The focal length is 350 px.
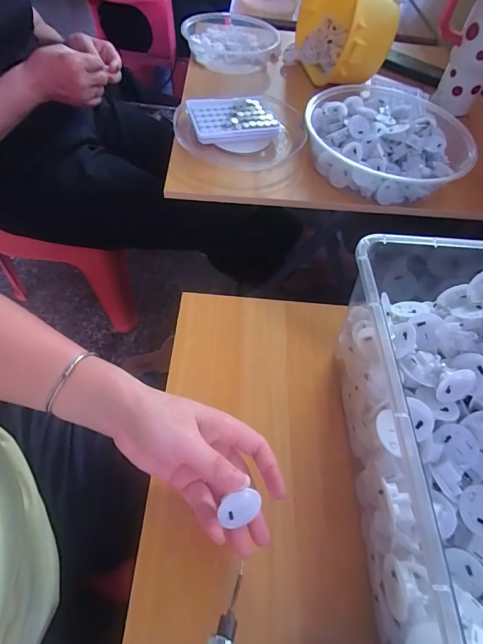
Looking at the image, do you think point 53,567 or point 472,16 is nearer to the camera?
point 53,567

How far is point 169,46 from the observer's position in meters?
1.259

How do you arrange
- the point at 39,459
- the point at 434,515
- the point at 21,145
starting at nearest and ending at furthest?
1. the point at 434,515
2. the point at 39,459
3. the point at 21,145

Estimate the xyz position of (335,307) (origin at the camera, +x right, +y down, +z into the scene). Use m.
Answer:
(0.114, -0.019, 0.429)

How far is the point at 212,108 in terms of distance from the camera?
53.9cm

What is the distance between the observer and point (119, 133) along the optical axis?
0.758 m

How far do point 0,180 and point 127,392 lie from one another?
53.5 cm

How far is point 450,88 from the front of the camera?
0.698 m

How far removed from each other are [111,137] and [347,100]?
1.670 ft

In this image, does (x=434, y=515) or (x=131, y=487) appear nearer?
(x=434, y=515)

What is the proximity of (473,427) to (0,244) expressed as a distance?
34.01 inches

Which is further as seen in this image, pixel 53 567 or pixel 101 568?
pixel 101 568

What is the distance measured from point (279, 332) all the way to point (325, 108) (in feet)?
1.259

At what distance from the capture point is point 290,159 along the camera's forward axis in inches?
20.06

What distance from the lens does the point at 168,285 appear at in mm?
1029

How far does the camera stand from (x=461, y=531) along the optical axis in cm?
27.8

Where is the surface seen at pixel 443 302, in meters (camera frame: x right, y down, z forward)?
(0.199, -0.021, 0.345)

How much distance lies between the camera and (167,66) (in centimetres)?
123.1

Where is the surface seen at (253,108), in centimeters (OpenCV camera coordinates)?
(2.0, -35.1, 54.9)

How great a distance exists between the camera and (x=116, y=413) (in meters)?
0.277

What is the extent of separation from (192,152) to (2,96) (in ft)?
1.082

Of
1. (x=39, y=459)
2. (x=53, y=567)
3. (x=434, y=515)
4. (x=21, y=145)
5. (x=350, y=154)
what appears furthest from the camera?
(x=21, y=145)

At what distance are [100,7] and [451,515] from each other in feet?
5.892
